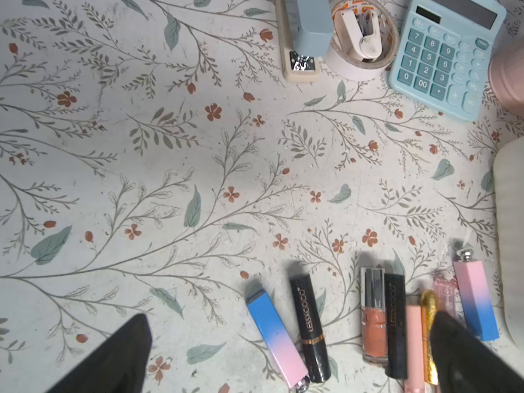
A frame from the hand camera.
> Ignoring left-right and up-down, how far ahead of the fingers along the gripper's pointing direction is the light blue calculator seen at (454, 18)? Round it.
Approx. 32 cm.
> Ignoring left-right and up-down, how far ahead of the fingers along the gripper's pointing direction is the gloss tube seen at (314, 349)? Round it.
Approx. 8 cm.
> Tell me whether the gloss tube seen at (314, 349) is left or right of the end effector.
Right.
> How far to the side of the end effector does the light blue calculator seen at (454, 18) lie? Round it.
Right: 20 cm.
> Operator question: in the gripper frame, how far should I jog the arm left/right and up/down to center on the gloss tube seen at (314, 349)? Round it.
Right: 2 cm, down: 14 cm.
